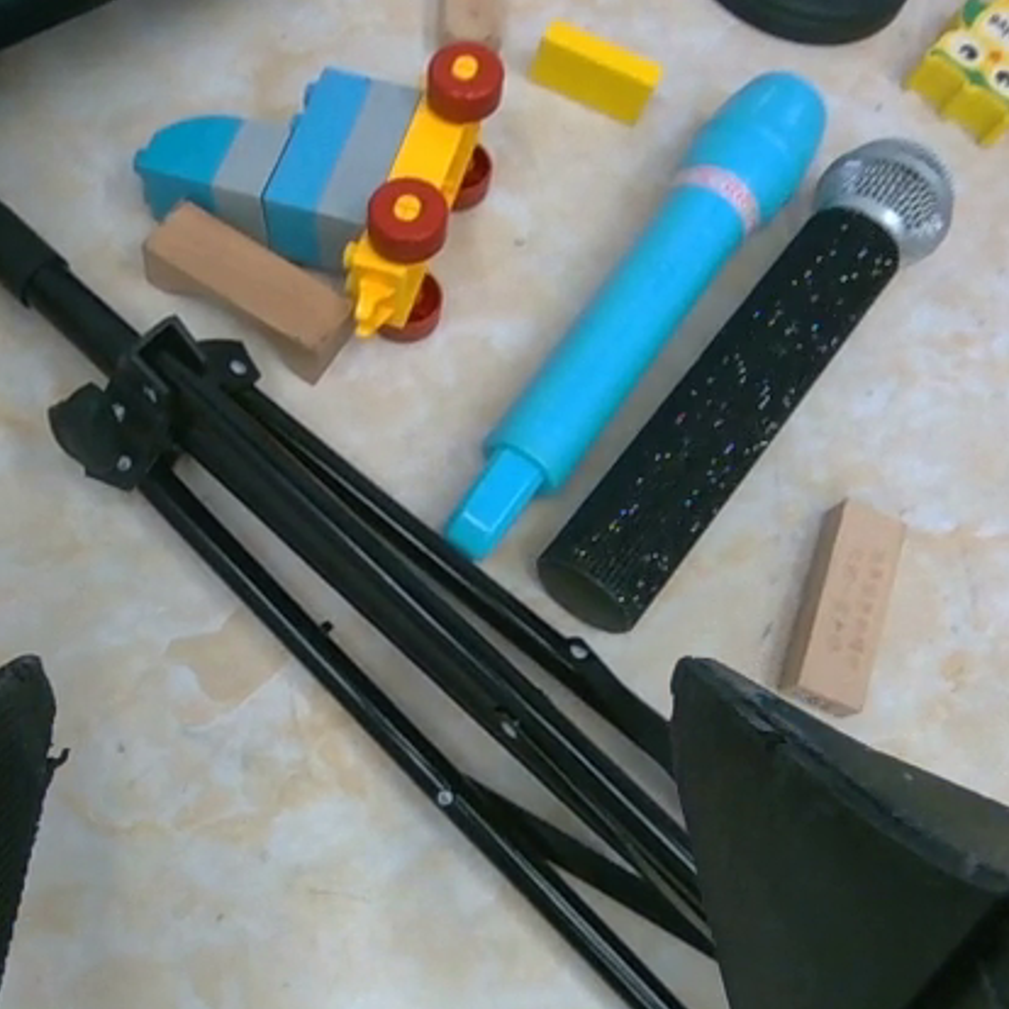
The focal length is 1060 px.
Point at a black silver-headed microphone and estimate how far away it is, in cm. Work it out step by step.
Position in the image: (739, 415)
Edge pixels: (707, 347), (790, 414)
Size in pixels = √((790 - 707)² + (414 - 347)²) = 107 px
Physical size ≈ 3.7 cm
Distance = focal length · physical size / size in pixels = 1060 · 3.7 / 107 = 36.7 cm
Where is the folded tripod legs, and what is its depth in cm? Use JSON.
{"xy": [386, 598], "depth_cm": 31.7}
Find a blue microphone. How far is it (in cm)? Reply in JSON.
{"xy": [642, 305], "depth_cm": 37.5}
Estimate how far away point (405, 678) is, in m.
0.356
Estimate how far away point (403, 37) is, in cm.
44.5
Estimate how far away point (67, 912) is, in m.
0.321
